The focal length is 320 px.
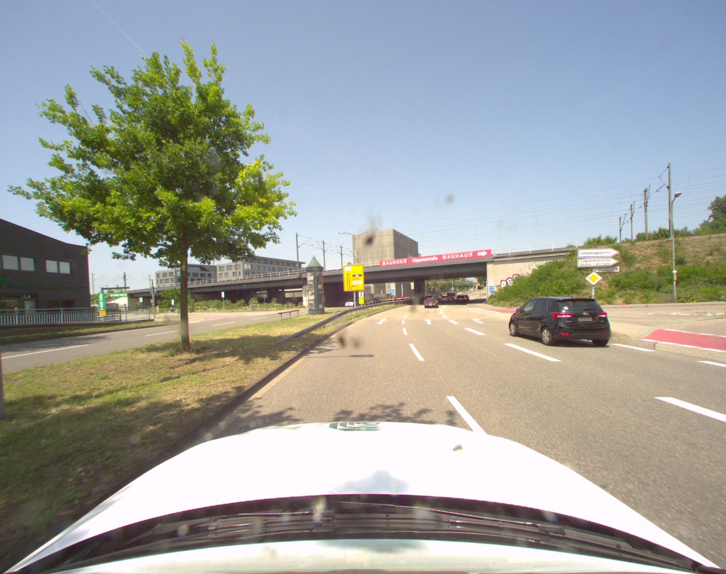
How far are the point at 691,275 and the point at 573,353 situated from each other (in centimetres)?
3201

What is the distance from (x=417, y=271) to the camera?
54.3m

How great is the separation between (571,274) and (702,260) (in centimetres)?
1058

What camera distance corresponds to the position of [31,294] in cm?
2416

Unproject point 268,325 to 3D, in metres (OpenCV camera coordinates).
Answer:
(-5.45, 2.18, 17.88)

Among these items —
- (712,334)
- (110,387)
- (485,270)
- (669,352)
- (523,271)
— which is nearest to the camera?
(110,387)

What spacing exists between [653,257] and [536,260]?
1164cm

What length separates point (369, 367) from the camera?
7185 mm

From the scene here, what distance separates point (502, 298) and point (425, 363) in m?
36.5

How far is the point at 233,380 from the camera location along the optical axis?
5.26 meters

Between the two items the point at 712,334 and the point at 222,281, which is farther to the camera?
the point at 222,281

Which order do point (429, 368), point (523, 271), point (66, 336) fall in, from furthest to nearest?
point (523, 271), point (66, 336), point (429, 368)

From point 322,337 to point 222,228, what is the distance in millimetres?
6250

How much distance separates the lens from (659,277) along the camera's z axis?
101 ft

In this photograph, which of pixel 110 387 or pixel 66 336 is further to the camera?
pixel 66 336

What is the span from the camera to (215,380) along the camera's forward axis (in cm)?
543

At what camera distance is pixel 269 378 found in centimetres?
603

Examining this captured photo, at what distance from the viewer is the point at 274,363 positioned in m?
6.90

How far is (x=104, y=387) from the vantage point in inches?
206

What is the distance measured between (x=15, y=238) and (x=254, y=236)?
89.5 feet

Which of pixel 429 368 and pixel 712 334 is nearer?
pixel 429 368

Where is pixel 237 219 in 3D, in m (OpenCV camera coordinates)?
(-2.98, -1.58, 7.48)

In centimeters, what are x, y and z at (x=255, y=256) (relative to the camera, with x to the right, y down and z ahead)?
(-383, -106, 1113)
